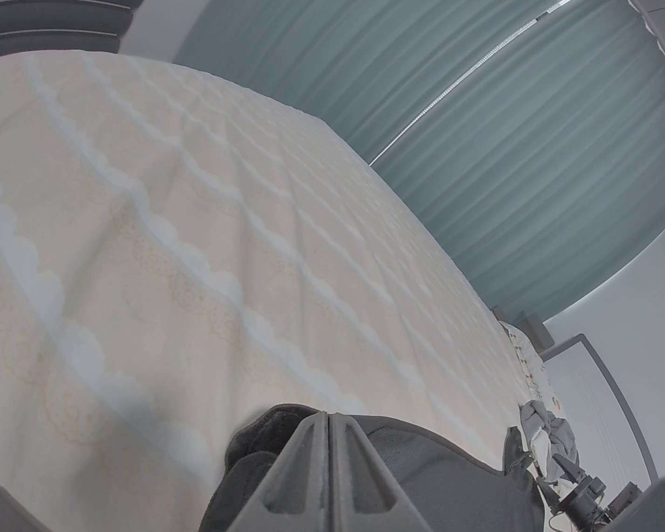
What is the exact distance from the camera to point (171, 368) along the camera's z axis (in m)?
0.087

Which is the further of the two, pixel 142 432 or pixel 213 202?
pixel 213 202

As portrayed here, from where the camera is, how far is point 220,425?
0.085 meters

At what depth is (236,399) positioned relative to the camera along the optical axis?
0.321 ft

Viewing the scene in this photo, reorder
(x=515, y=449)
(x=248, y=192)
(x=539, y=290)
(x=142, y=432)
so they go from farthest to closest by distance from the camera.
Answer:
1. (x=539, y=290)
2. (x=515, y=449)
3. (x=248, y=192)
4. (x=142, y=432)

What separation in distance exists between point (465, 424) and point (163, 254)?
0.343 metres

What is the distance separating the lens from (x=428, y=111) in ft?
3.917

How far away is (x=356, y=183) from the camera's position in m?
0.577

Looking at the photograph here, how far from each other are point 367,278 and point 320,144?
0.475 m

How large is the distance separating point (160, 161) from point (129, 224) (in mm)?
81

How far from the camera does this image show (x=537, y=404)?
1.542 ft

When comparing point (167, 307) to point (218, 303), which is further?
point (218, 303)

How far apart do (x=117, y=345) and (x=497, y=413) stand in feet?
1.726

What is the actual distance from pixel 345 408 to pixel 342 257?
0.163 metres

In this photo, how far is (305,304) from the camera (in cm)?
17.5

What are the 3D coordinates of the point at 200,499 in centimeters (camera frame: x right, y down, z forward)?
(-5.1, 8.8, 5.9)

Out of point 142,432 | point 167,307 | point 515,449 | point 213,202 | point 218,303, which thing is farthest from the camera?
point 515,449

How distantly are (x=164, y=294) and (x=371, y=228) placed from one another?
13.80 inches

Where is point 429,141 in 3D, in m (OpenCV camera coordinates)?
(0.549, -0.717, 1.260)

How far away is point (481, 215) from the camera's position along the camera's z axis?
1343mm

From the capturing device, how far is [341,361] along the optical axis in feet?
0.535

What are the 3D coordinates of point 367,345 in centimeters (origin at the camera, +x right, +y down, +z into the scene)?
(3.0, 6.7, 19.7)
